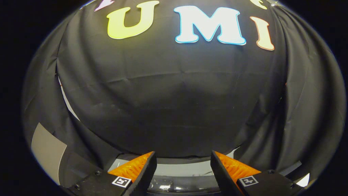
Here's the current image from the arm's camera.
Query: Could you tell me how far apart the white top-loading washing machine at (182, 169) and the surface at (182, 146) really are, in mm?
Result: 233 mm
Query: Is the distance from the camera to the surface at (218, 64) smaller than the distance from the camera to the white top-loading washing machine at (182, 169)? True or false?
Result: True
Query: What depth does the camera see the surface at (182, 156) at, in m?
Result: 0.873 m
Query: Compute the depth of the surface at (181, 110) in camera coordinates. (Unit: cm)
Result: 65.8 cm
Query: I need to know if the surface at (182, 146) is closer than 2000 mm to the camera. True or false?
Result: True
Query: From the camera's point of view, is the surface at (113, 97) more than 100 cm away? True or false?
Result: False
